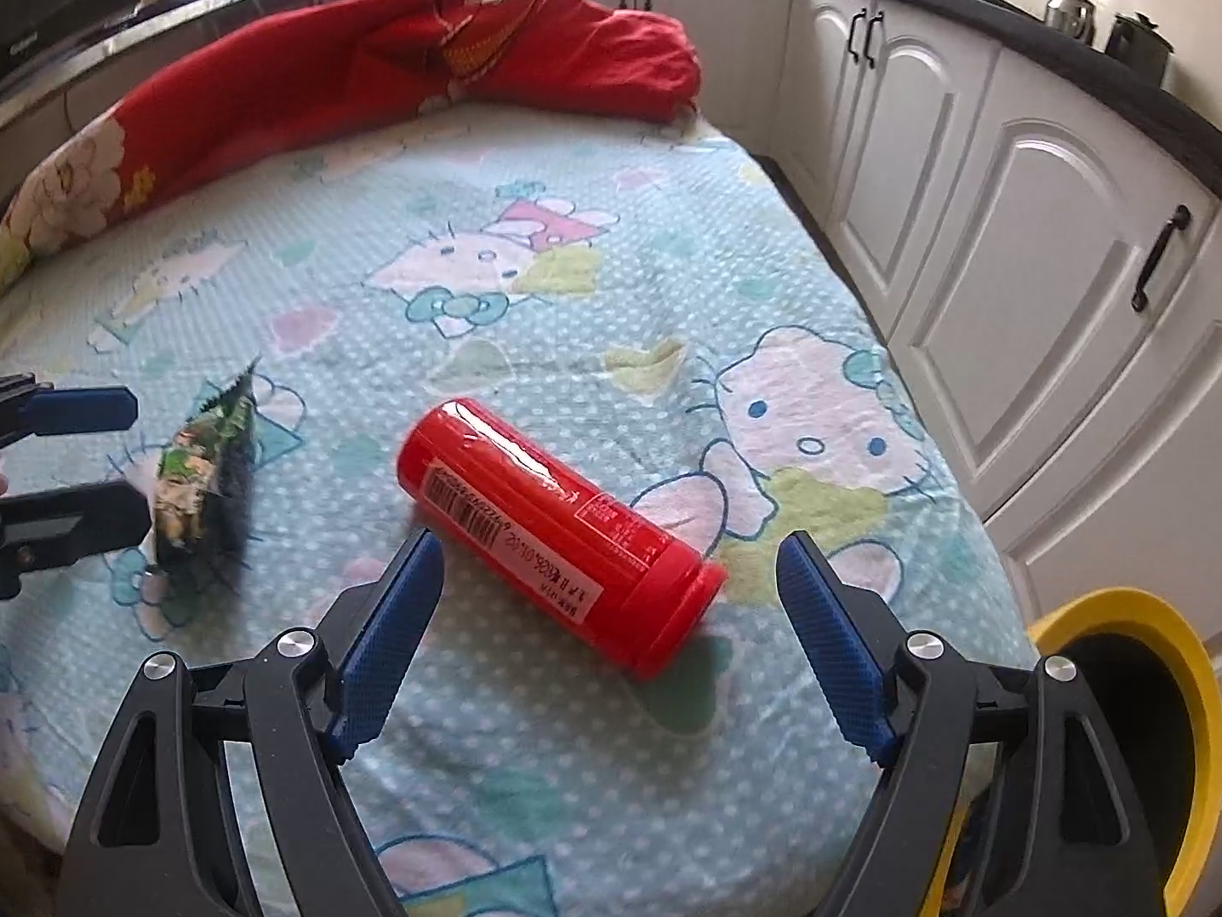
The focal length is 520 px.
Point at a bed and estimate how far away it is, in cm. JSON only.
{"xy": [530, 202], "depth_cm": 26.6}
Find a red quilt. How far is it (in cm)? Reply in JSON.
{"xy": [411, 66], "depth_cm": 34.6}
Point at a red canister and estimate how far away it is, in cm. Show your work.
Location: (559, 534)
Opposite edges: (514, 588), (586, 479)
Span in pixels = sqrt((586 - 514)**2 + (588 - 479)**2) = 131 px
Physical span ~ 3.3 cm
Distance from the camera = focal length * physical span / span in pixels = 520 * 3.3 / 131 = 13.1 cm
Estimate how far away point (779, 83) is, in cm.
122.5
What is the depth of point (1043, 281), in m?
0.465
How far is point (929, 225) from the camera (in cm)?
70.7
